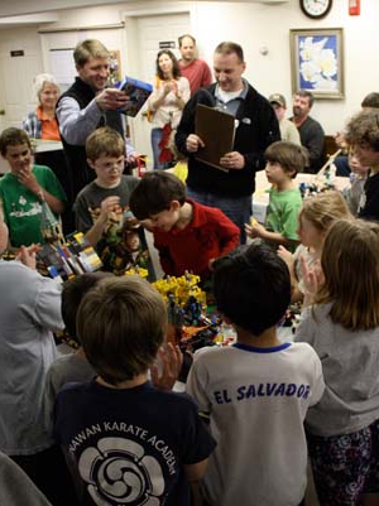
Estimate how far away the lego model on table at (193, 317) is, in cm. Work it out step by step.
Opposite edges: (185, 273), (205, 347)
True size ≈ 26.6 cm
Apparent size = √((205 − 185)² + (347 − 273)²) = 77 px
Focal length ≈ 580 px
Depth = focal length × true size / apparent size = 580 × 26.6 / 77 = 200.4 cm
